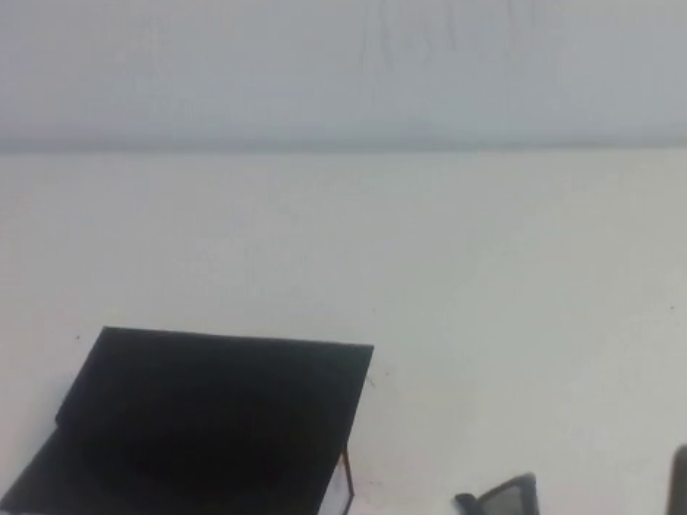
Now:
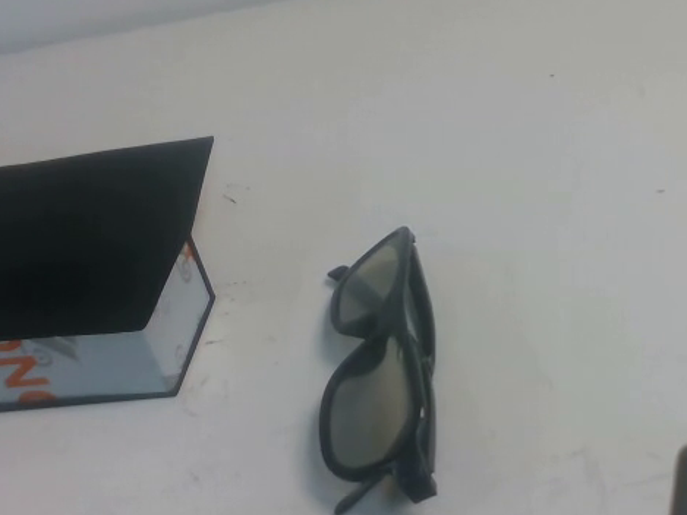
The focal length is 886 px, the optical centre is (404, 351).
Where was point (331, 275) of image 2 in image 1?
[458, 499]
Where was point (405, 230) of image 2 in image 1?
[531, 478]
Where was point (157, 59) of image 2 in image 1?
[313, 198]
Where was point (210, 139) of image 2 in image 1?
[370, 348]
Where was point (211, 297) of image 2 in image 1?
[351, 495]
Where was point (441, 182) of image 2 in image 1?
[563, 414]
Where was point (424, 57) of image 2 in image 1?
[557, 260]
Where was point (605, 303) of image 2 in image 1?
out of view
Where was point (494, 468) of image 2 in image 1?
out of view
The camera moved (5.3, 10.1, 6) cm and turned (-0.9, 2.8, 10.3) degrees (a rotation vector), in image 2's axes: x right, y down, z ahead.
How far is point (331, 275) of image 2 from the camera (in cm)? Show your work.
In image 1: (458, 499)
Lens distortion: small
With the camera's turn undone = (458, 499) rotated by (0.9, -2.8, -10.3) degrees = (439, 476)
Parallax in y = 476 - 275 = 201 px
Pixels from centre = 476 - 351 = 125 px
Depth = (focal length * move down - pixels from centre * move ahead) / parallax = (886 * 10.1 - 125 * 6) / 201 = (8948.6 - 750) / 201 = 8198.6 / 201 = 40.8 cm
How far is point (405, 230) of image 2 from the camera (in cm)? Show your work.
In image 1: (531, 478)
Lens distortion: small
With the camera's turn undone = (531, 478) rotated by (0.9, -2.8, -10.3) degrees = (506, 442)
Parallax in y = 442 - 230 = 212 px
Pixels from centre = 442 - 351 = 91 px
Depth = (focal length * move down - pixels from centre * move ahead) / parallax = (886 * 10.1 - 91 * 6) / 212 = (8948.6 - 546) / 212 = 8402.6 / 212 = 39.6 cm
